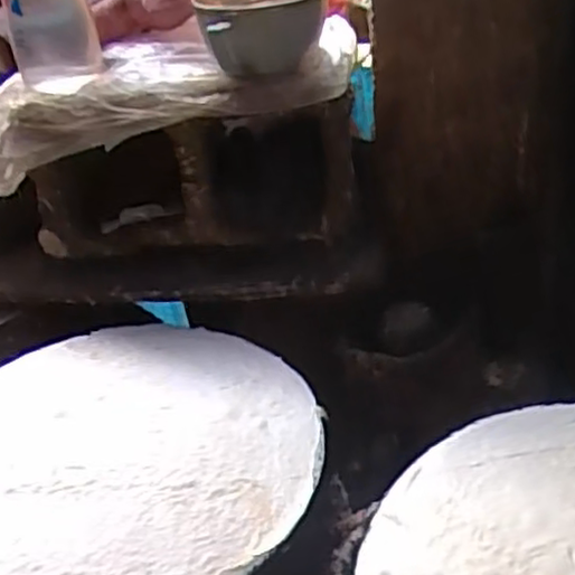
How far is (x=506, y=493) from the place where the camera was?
0.60 m

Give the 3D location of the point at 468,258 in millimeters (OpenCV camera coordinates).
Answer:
(205, -32, 872)

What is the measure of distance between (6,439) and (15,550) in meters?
0.14

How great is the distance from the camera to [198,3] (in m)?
0.81

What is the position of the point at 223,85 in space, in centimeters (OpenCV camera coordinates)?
(-6.9, -21.7, 83.2)

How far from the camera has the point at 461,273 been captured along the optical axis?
87.6 centimetres

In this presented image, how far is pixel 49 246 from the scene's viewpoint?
939mm

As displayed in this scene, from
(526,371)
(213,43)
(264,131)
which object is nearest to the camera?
(213,43)

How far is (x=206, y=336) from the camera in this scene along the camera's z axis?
33.40 inches

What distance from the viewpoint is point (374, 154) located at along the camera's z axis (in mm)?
934

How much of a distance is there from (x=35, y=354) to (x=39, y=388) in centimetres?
7.1

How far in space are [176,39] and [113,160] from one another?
161 mm

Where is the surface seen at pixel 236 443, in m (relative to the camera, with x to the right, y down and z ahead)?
(-0.045, 0.137, 0.687)

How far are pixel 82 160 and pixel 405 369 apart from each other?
0.43 m

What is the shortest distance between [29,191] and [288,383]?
1.309 ft

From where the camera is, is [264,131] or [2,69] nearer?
[264,131]

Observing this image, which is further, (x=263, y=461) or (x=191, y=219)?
(x=191, y=219)

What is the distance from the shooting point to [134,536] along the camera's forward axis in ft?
2.00

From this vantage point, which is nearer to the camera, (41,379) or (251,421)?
(251,421)

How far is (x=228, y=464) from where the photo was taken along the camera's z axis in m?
0.67

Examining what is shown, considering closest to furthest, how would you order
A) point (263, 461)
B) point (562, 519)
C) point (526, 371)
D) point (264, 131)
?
point (562, 519) → point (263, 461) → point (526, 371) → point (264, 131)

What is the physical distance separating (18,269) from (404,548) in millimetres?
595

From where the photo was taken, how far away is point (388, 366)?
0.85m
